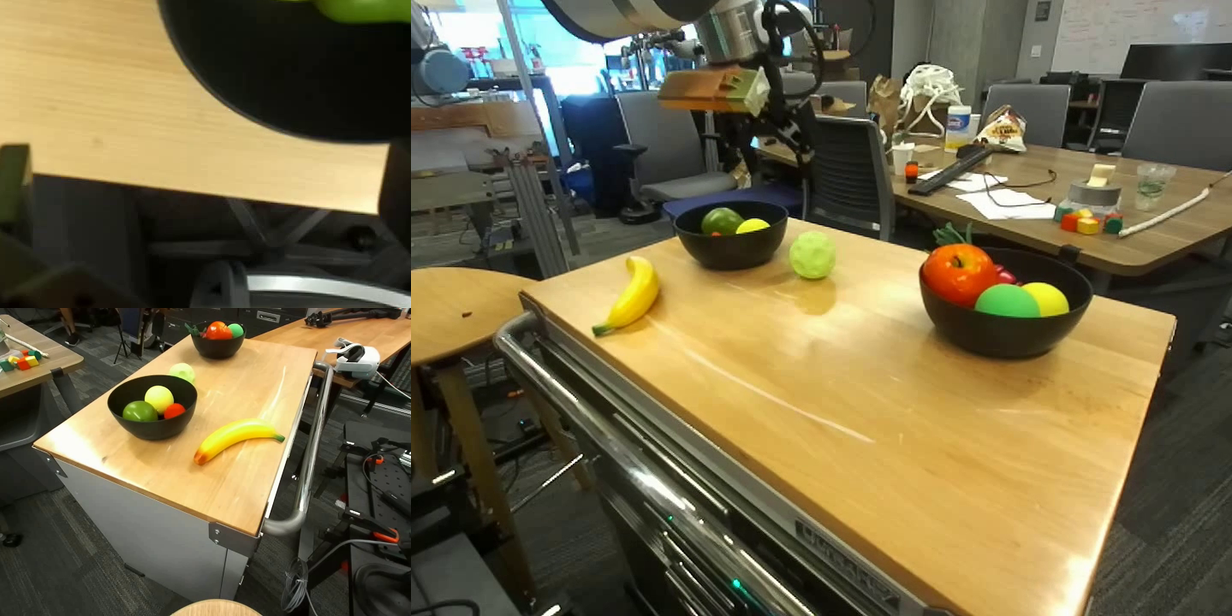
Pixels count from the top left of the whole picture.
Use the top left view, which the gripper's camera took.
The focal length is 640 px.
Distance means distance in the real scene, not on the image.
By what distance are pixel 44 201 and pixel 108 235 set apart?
18.6cm

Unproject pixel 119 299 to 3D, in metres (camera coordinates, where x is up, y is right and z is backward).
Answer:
(-0.020, -0.012, -0.089)

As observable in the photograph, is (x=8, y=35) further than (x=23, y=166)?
Yes

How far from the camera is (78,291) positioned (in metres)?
0.09

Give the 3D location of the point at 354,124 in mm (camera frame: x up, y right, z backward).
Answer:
(10, 50, -227)

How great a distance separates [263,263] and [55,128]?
1.24 m

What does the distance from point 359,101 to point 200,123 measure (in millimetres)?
98

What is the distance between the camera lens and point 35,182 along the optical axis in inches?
49.04

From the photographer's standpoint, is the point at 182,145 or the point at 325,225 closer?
the point at 182,145

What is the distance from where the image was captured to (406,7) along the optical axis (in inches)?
8.38

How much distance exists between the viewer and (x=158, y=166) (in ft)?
1.09

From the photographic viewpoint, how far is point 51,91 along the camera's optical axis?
0.29 m

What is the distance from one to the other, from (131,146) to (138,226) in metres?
1.20

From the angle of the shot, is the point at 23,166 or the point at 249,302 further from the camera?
the point at 249,302

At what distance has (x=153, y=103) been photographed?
0.996 feet

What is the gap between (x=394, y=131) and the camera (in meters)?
0.23

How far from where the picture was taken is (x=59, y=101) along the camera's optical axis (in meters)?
0.30
